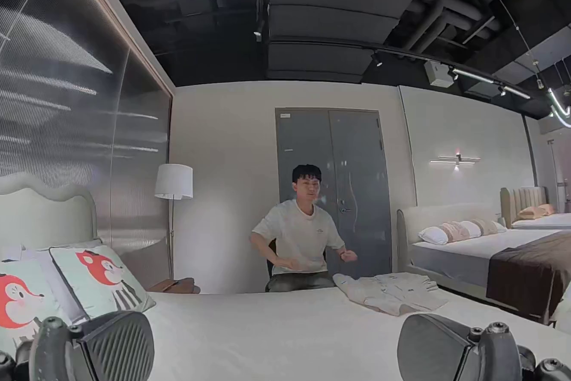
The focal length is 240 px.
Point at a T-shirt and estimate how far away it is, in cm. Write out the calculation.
Location: (302, 237)
Edges: (282, 202), (315, 272)
Size in pixels = √((315 − 282)² + (272 − 202)²) = 77 px
Real size ≈ 52.3 cm
Depth = focal length × real size ÷ size in pixels = 240 × 52.3 ÷ 77 = 163.0 cm
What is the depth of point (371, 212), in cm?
296.0
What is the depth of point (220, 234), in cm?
274.4
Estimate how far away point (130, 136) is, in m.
1.898
